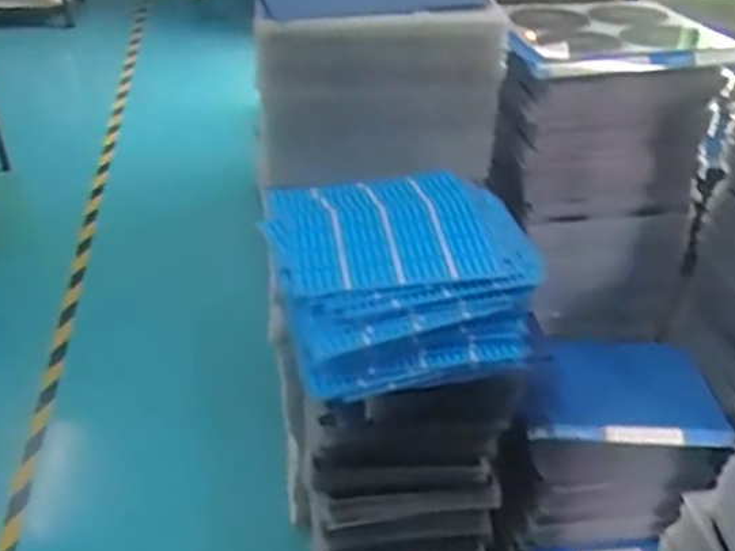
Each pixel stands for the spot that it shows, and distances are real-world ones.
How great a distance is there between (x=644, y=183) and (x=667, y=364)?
1.074 feet

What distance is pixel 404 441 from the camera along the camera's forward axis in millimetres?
1113

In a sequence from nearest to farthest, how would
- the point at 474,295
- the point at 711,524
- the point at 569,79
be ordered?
the point at 711,524 → the point at 474,295 → the point at 569,79

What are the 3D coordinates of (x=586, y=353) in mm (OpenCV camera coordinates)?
(376, 134, 1365)

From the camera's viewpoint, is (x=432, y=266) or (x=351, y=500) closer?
(x=432, y=266)

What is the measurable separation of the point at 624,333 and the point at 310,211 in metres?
0.626

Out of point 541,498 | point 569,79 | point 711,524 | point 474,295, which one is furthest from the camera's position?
point 541,498

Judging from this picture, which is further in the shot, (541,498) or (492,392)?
(541,498)

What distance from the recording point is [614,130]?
116.2 centimetres

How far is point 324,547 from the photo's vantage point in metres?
1.223

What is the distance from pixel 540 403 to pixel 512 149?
368 mm

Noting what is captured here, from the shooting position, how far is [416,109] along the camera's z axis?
3.759ft

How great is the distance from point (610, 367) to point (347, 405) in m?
0.551

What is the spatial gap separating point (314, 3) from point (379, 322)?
49.9cm

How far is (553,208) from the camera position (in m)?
1.218

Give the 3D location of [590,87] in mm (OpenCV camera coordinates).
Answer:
(312, -264, 1115)

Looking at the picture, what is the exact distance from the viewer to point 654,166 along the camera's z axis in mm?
1203

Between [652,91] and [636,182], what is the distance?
14.6 centimetres

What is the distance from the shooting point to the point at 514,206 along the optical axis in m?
1.235

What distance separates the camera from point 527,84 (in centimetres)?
111.0

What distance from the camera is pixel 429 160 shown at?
47.45 inches

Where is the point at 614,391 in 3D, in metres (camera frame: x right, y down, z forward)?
(0.424, 0.199, 1.360)

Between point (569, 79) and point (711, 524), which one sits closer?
point (711, 524)
